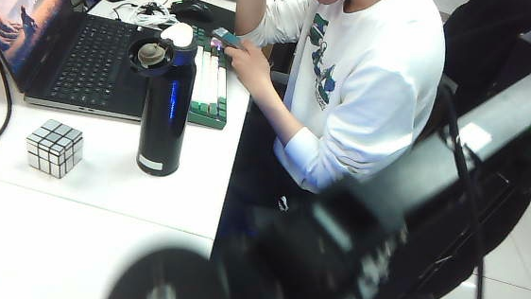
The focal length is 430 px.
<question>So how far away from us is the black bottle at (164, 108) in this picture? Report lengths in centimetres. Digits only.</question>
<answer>65.0</answer>
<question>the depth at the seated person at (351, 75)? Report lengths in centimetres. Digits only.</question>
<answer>84.3</answer>
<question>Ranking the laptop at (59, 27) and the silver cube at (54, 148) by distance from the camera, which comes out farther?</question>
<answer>laptop</answer>
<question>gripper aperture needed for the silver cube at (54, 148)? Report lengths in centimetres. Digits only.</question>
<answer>8.9</answer>
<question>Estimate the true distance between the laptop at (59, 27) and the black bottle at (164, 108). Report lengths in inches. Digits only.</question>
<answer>19.0</answer>
